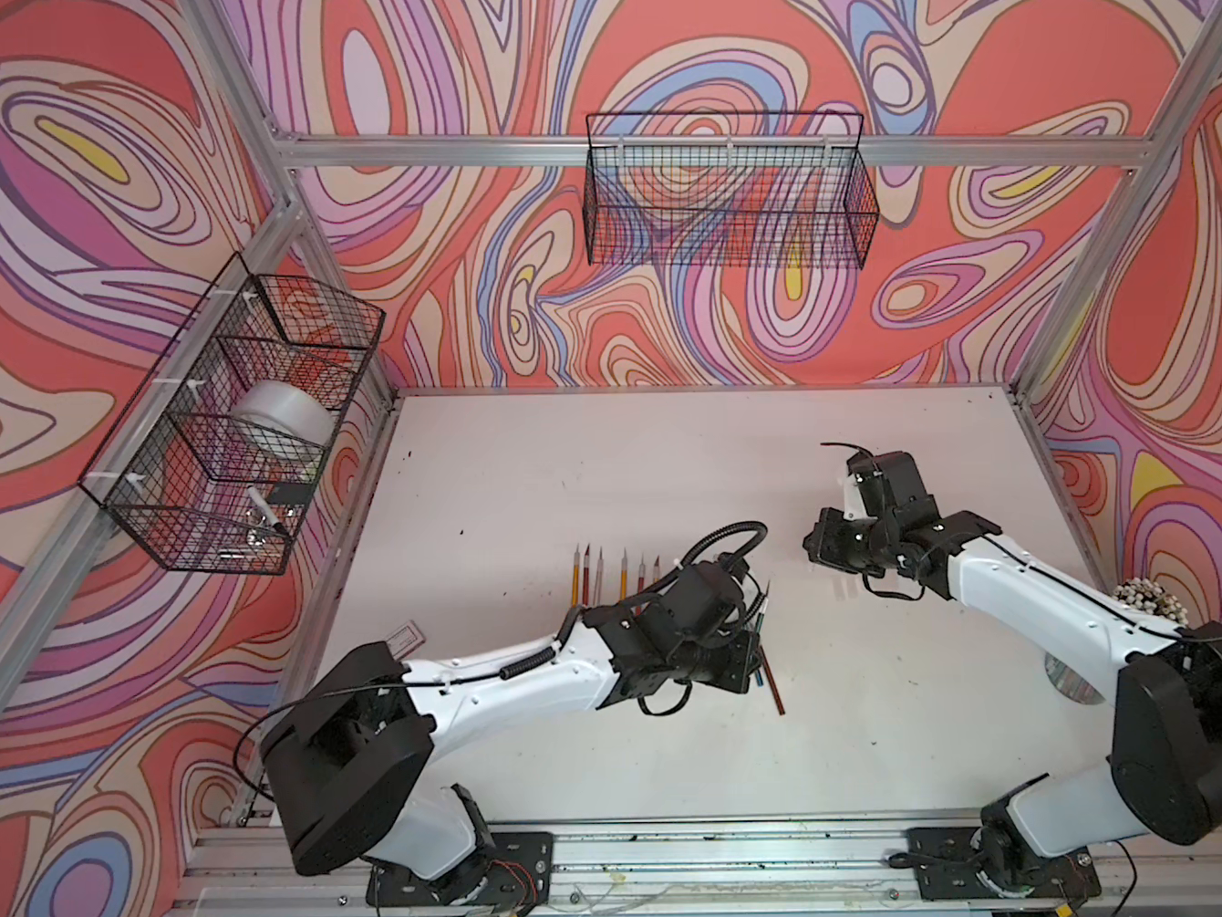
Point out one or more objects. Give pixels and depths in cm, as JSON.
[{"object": "white tape roll", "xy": [274, 414], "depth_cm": 75.4}]
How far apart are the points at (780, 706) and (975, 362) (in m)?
0.747
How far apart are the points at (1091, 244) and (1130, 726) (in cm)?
84.1
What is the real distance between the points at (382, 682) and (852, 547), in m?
0.510
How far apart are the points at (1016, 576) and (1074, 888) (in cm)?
43.5
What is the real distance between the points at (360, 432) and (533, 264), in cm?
44.1
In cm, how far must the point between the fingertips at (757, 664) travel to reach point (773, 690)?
9.0
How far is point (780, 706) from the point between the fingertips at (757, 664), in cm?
9.5
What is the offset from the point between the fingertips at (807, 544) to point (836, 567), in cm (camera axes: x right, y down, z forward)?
1.6, 1.4, -9.8
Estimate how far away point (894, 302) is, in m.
1.140
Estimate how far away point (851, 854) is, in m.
0.762
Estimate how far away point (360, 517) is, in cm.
107.2
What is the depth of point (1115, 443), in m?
1.011
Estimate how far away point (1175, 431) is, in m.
0.889
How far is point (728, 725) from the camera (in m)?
0.855
